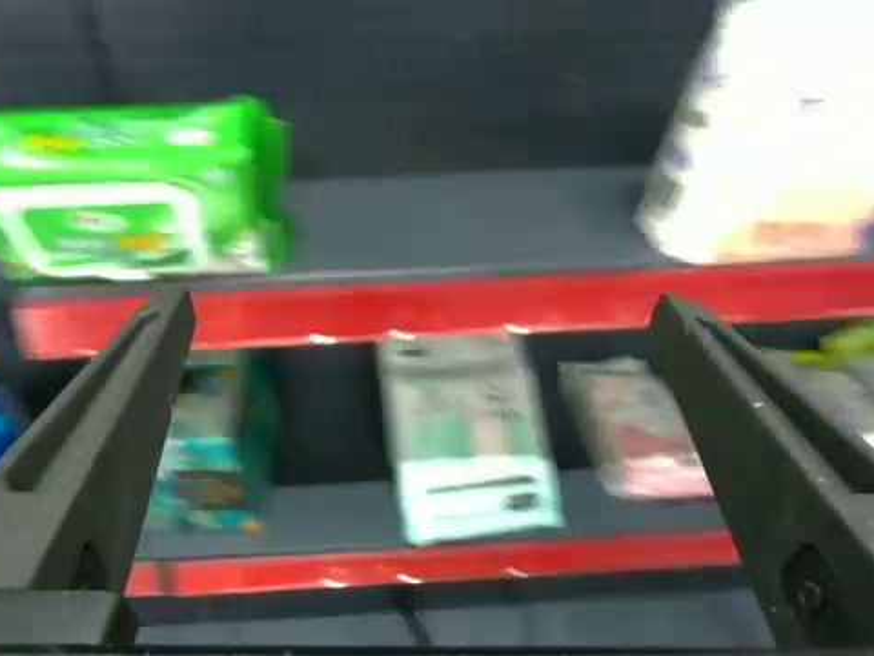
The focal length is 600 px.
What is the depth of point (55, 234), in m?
0.360
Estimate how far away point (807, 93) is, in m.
0.332
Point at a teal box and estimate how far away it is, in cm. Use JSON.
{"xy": [210, 491], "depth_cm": 61.9}
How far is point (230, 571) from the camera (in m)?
0.658
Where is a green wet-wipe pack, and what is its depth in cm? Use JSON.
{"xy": [101, 192], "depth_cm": 34.1}
